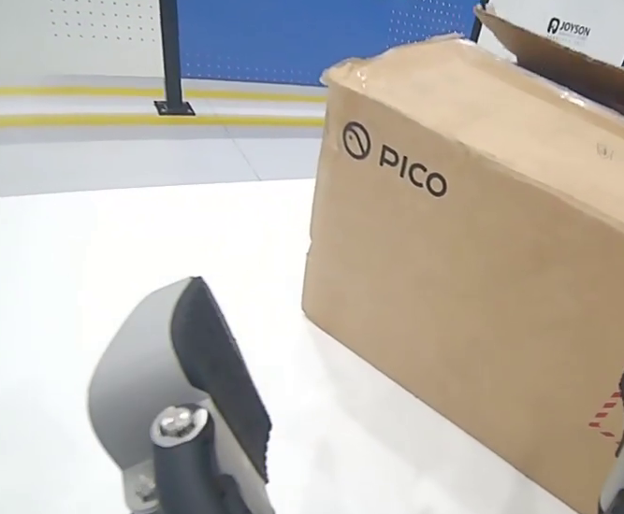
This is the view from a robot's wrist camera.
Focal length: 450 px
Operator: Estimate the extra distance from the camera to the spot at pixel [353, 371] compared with the spot at pixel [460, 61]. Answer in millimetres.
Robot: 45
Operator: Which of these is closer to the viewer: the spot at pixel [392, 16] or the spot at pixel [379, 503]?
Robot: spot at pixel [379, 503]
Operator: Please tell me the depth of the spot at pixel [438, 31] as seen from the camera. Answer in millimetres.
Robot: 2272
Operator: From where this photo was taken, how far away is the spot at pixel [347, 267], in millimetres?
Robot: 264
